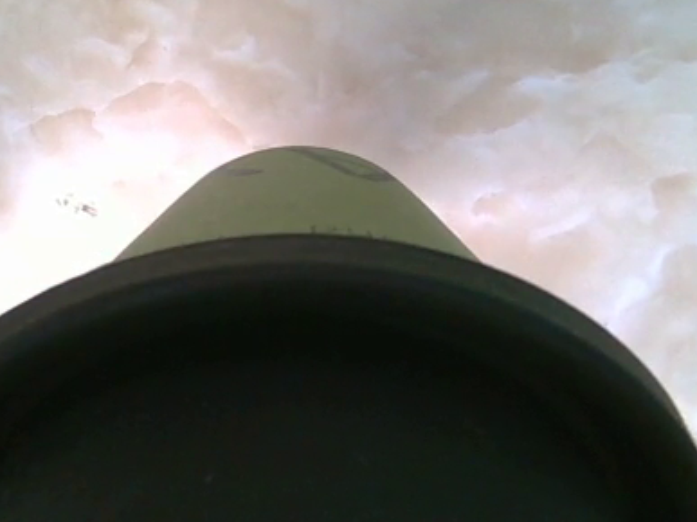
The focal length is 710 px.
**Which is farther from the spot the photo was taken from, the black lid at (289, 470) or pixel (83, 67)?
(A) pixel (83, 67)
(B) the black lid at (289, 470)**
A

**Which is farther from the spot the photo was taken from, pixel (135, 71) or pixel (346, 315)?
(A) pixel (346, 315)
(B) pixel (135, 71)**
B

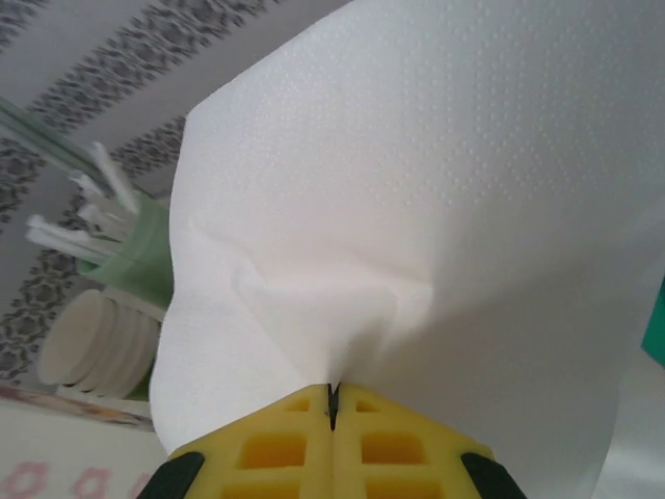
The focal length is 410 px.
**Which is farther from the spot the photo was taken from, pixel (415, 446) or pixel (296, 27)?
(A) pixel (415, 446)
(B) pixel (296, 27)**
B

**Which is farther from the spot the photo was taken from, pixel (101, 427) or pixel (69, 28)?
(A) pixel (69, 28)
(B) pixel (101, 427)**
A

